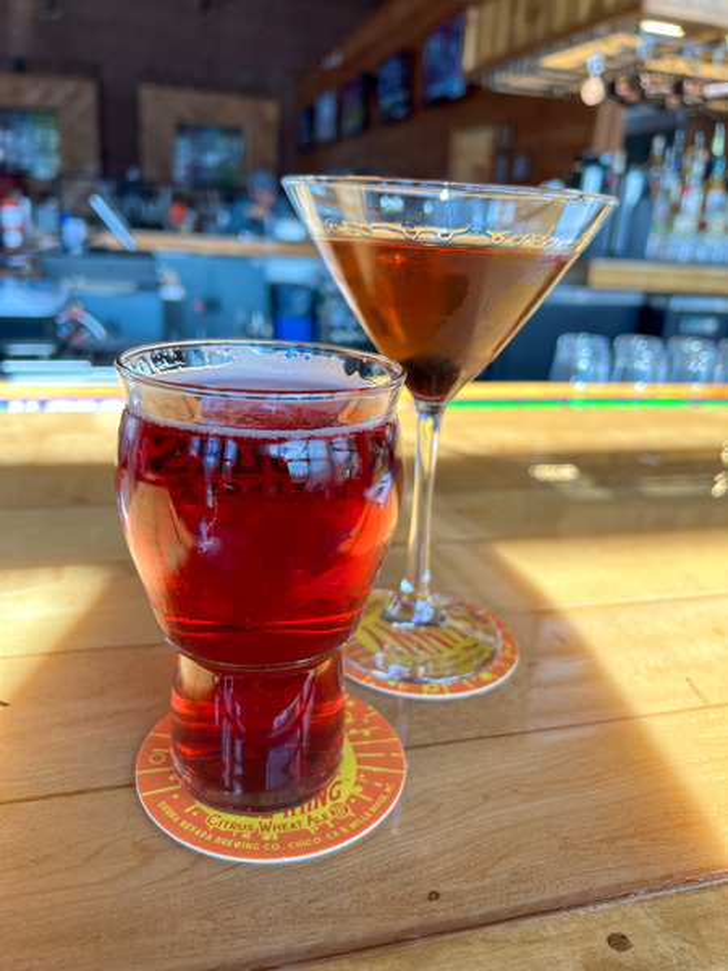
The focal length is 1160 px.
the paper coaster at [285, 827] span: 9.3 centimetres
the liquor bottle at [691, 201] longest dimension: 32.6 centimetres
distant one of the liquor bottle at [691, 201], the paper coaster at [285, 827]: the liquor bottle
